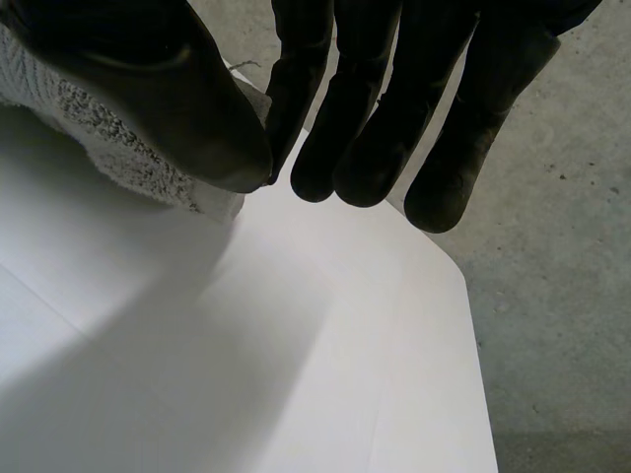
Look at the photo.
Now find how far point (559, 78) is from point (594, 118).
A: 7.7 cm
B: 13.7 cm

A

Figure out whether point (326, 375) or point (285, 230) is nearer the camera.
A: point (326, 375)
B: point (285, 230)

A

Please determine whether point (280, 307) is closer to the camera than point (559, 78).
A: Yes
B: No

A

Please report the distance between the lens and point (366, 455).
A: 12.7 cm
B: 24.9 cm

B

Is point (594, 118) nearer than 120 cm to the camera or not?
A: No
B: Yes

B

Please report the distance between the lens and point (563, 236).
A: 61.4 cm
B: 40.1 cm

A

I need the actual distance from point (280, 307) to point (366, 455), not the on-screen one.
A: 11.2 cm
B: 19.5 cm

A

